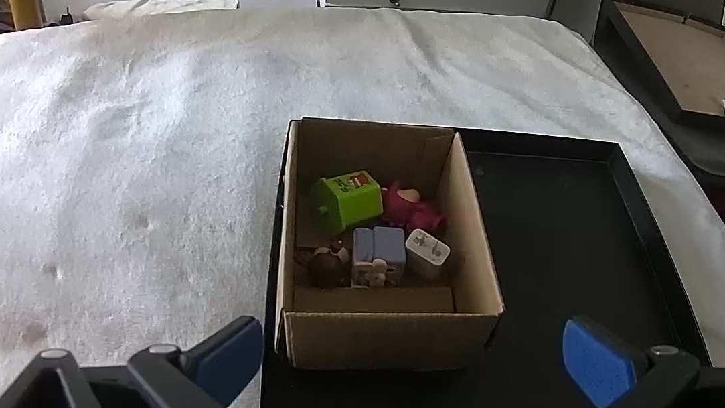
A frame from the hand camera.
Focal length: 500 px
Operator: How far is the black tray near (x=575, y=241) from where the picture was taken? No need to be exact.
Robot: 49 centimeters.
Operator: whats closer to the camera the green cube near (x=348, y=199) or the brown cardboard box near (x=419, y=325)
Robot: The brown cardboard box.
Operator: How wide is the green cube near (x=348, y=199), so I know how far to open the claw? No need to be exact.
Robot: 6 centimeters.
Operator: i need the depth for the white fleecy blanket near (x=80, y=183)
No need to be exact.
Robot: 44 centimeters.
